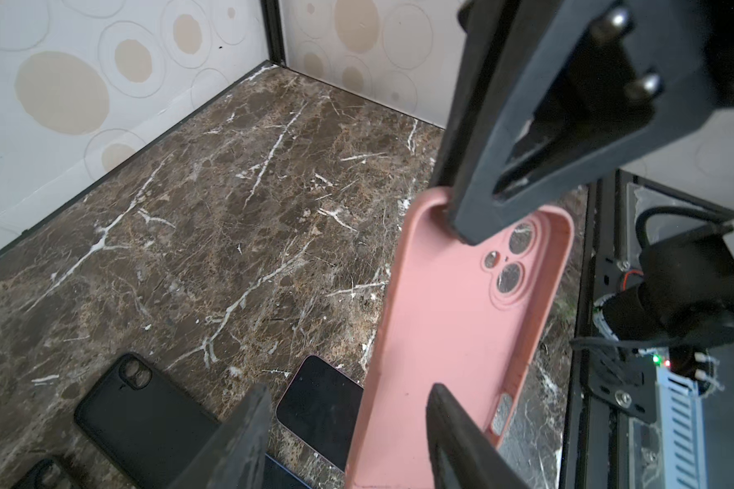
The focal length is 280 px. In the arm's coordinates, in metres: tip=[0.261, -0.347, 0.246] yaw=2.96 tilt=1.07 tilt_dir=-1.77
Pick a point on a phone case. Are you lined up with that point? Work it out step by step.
Phone case: at (449, 329)
Going straight down, the gripper lands at: (338, 433)
Offset right in the image ≈ 0.046 m
Offset up in the image ≈ 0.028 m
Image right, in the arm's axes = (cos(yaw), sin(yaw)) = (cos(2.96), sin(2.96)) = (-0.984, 0.181)
Image up, in the arm's axes = (-sin(yaw), cos(yaw)) = (-0.181, -0.984)
Move = offset right × image right + offset up × image up = 0.046 × (-0.984, 0.181) + 0.028 × (-0.181, -0.984) = (-0.050, -0.019) m
Goal = tip + move = (0.261, -0.347) + (-0.050, -0.019) = (0.211, -0.366) m
Distance to move = √((-0.050)² + (-0.019)²) = 0.053 m
Lined up (within 0.02 m)? 0.053 ≥ 0.02, so no
